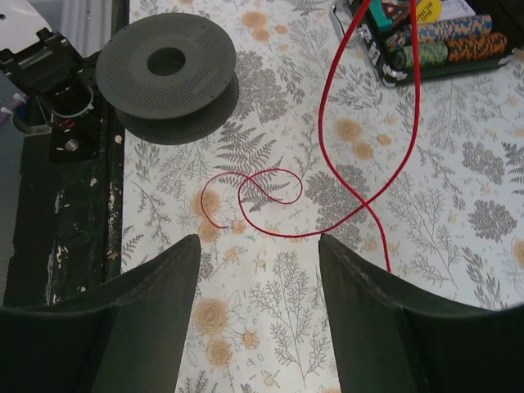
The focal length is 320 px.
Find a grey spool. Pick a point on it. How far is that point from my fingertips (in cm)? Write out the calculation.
Where the fingertips would meet: pixel (259, 241), depth ≈ 14.9 cm
Grey spool: pixel (166, 75), depth ≈ 46.5 cm
Forward = object depth - fingertip depth = 46.5 - 14.9 = 31.6 cm
Right of the fingertips ≈ -13.8 cm
Down from the fingertips ≈ -20.0 cm
Straight-line distance = √(forward² + right² + down²) = √(31.6² + (-13.8)² + (-20.0)²) = 39.9 cm
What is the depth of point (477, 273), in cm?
40.1
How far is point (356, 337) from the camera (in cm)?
9.3
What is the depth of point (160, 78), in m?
0.440
